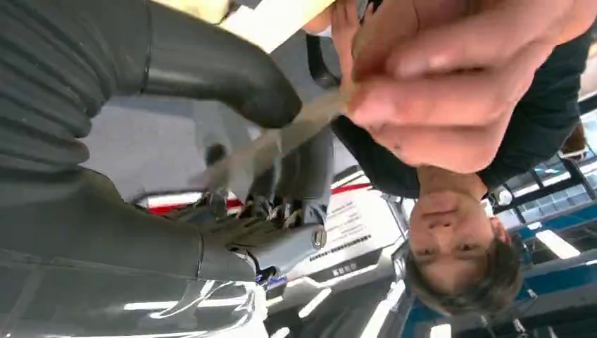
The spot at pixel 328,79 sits 961 millimeters from the camera.
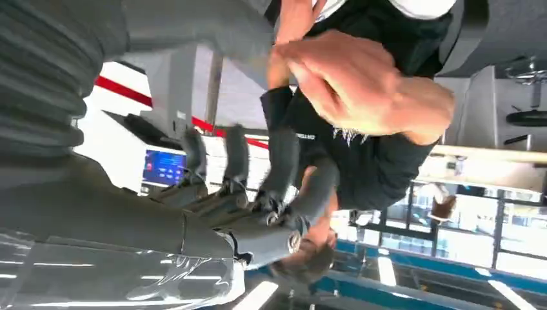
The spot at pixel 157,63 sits 1308 millimeters from the camera.
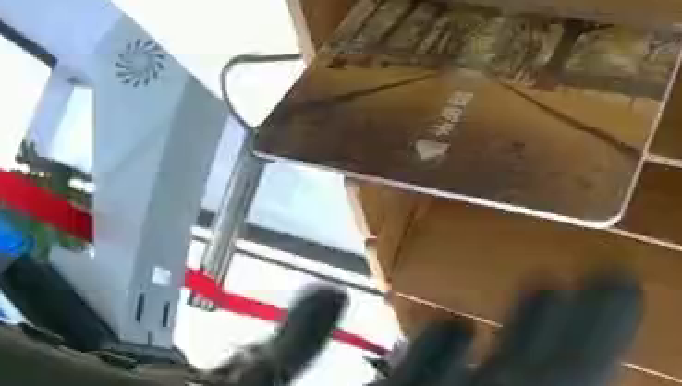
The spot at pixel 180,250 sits 1478 millimeters from the camera.
